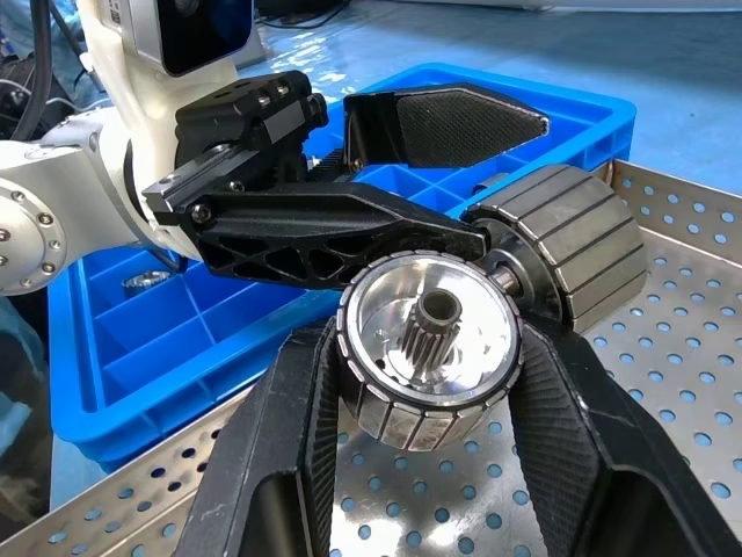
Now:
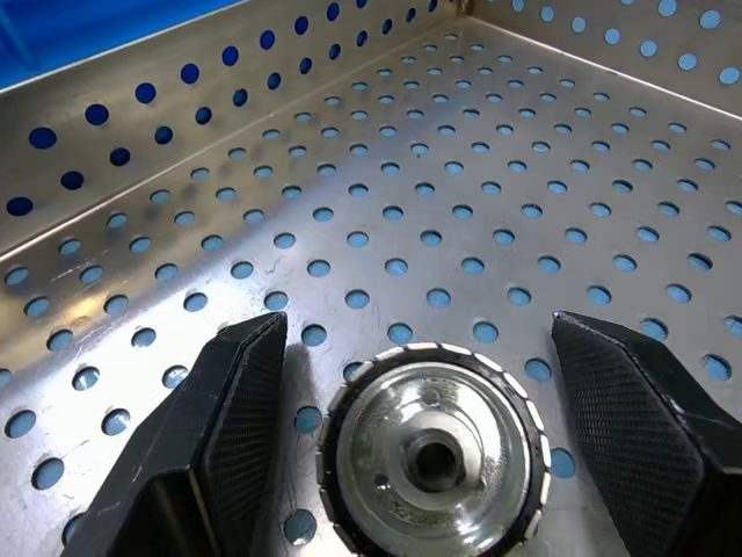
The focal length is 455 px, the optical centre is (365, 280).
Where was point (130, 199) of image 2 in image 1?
hidden
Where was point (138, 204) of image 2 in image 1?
hidden
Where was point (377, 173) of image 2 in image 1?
hidden
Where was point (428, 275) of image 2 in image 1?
hidden
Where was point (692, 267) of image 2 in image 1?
out of view
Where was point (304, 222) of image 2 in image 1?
hidden
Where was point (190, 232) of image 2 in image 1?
hidden
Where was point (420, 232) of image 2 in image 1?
hidden
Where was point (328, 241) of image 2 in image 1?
hidden
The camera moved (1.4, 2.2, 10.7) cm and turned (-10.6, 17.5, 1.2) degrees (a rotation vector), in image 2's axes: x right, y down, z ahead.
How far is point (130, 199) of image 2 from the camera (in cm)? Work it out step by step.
Match in image 1: hidden, so can't triangulate
Depth ≈ 14.0 cm
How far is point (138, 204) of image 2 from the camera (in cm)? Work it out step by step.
Match in image 1: hidden, so can't triangulate
Depth ≈ 13.8 cm
